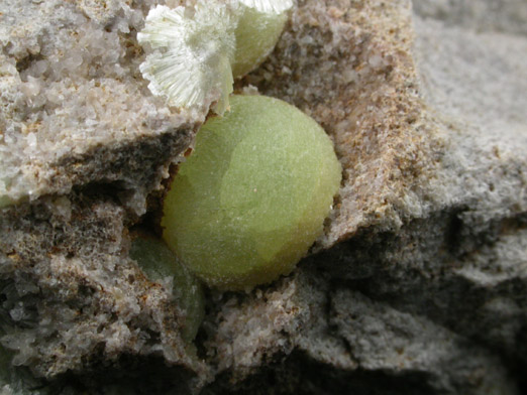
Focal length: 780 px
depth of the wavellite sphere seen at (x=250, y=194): 1.6 inches
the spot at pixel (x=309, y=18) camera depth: 1.8 inches
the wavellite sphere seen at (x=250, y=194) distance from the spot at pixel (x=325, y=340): 0.4 inches
